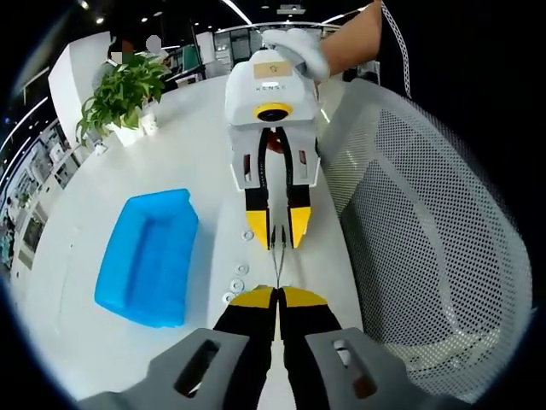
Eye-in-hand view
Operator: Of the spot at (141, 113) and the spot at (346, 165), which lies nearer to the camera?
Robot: The spot at (346, 165), by the look of it.
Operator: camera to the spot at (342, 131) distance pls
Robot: 29.1 centimetres or so.
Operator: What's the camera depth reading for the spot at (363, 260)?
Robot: It's about 20.6 centimetres away.
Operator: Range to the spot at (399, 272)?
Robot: Close to 14.9 centimetres.
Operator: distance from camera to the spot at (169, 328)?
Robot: Its depth is about 14.3 centimetres.
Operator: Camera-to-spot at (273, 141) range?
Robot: The camera is 19.3 centimetres from the spot at (273, 141).
